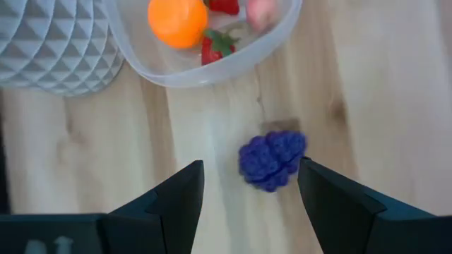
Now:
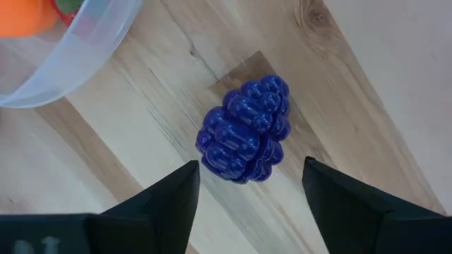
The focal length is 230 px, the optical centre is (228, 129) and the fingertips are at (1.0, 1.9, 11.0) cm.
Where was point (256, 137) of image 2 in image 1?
[278, 162]
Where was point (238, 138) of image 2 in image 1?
[267, 158]
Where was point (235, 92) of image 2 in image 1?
[275, 132]
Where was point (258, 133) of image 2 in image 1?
[281, 161]
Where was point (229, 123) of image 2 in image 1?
[266, 147]
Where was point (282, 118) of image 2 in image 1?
[297, 160]
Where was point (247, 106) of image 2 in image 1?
[281, 143]
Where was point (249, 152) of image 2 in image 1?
[271, 169]
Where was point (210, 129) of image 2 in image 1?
[253, 146]
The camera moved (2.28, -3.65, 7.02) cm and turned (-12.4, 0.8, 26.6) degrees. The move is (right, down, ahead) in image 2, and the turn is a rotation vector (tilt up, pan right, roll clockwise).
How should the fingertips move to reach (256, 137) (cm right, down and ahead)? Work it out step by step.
In image 1: (278, 162)
Lens distortion: small
Without the rotation = (278, 162) rotated by (12.4, -0.8, -26.6) degrees = (273, 89)
Disparity in y = 89 - 137 = -48 px
Pixels from centre = 89 - 129 = -40 px
Depth = (focal length × move down - pixels from centre × move ahead) / disparity = (230 × (-3.65) - (-40) × 7.02) / (-48) = (-839.5 - (-280.8)) / (-48) = -558.7 / (-48) = 11.6 cm
Right of the camera = (x - centre x) × depth / focal length = (256 - 228) × 11.6 / 230 = 1.4 cm
Down from the camera = (y - centre y) × depth / focal length = (137 - 129) × 11.6 / 230 = 0.4 cm
From the fingertips = (right, down, depth) - fingertips = (1.4, 0.4, 11.6) - (1.0, 1.9, 11.0) = (0.4, -1.5, 0.6) cm
Would the fingertips close on that exact spot? maybe
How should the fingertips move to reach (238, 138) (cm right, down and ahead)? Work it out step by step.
In image 1: (267, 158)
Lens distortion: small
Without the rotation = (267, 158) rotated by (12.4, -0.8, -26.6) degrees = (261, 90)
Disparity in y = 90 - 138 = -48 px
Pixels from centre = 90 - 129 = -39 px
Depth = (focal length × move down - pixels from centre × move ahead) / disparity = (230 × (-3.65) - (-39) × 7.02) / (-48) = (-839.5 - (-273.78)) / (-48) = -565.72 / (-48) = 11.8 cm
Right of the camera = (x - centre x) × depth / focal length = (238 - 228) × 11.8 / 230 = 0.5 cm
Down from the camera = (y - centre y) × depth / focal length = (138 - 129) × 11.8 / 230 = 0.5 cm
From the fingertips = (right, down, depth) - fingertips = (0.5, 0.5, 11.8) - (1.0, 1.9, 11.0) = (-0.5, -1.4, 0.8) cm
Would the fingertips close on that exact spot? maybe
